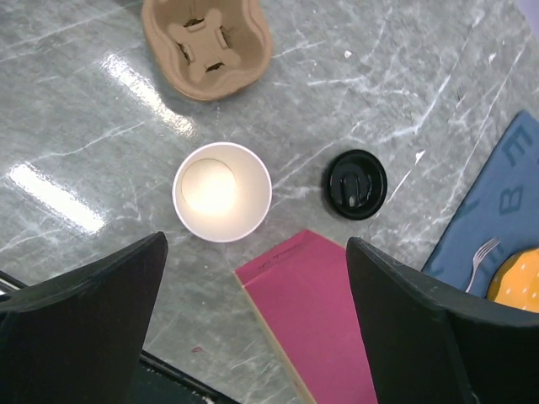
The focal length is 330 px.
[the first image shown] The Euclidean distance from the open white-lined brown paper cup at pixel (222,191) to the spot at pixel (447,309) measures 32 centimeters.
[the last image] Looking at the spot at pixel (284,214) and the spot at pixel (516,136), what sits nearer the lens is the spot at pixel (284,214).
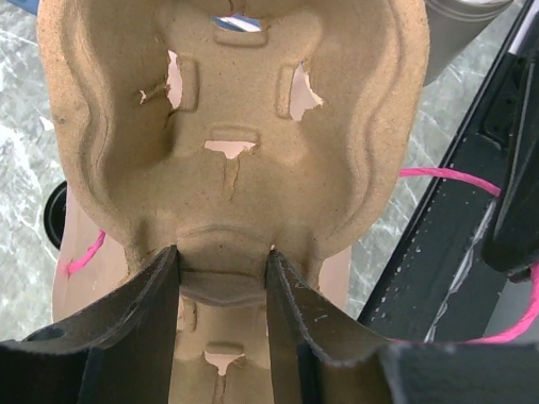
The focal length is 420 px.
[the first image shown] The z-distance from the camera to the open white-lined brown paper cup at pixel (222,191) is 38 centimeters.
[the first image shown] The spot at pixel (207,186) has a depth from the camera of 37 centimeters.
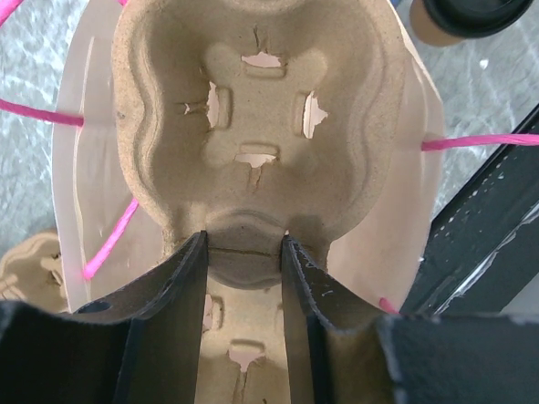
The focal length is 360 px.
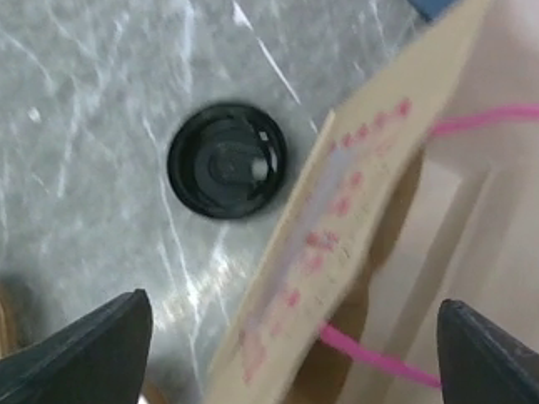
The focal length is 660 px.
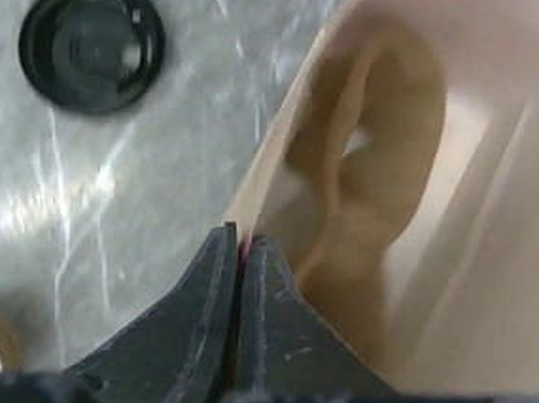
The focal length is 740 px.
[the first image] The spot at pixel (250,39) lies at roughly 31 centimeters from the camera.
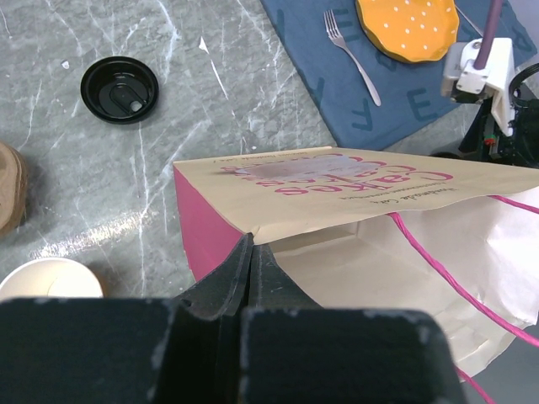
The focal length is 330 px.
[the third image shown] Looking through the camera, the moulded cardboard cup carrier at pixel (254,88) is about 17 centimeters away.
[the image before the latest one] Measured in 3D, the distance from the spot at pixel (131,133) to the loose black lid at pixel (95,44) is 6 centimeters.
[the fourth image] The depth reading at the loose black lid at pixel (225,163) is 50 centimeters.
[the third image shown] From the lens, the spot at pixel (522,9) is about 28 centimeters away.
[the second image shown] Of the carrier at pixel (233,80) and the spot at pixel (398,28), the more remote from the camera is the carrier at pixel (233,80).
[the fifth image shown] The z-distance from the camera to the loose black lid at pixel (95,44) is 46 centimeters.
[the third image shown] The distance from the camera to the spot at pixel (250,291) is 17 centimeters.
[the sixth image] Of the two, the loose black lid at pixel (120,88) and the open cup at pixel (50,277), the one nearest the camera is the open cup.
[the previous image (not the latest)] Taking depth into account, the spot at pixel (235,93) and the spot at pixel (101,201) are 11 centimeters apart.
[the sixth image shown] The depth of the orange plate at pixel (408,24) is 55 centimeters.
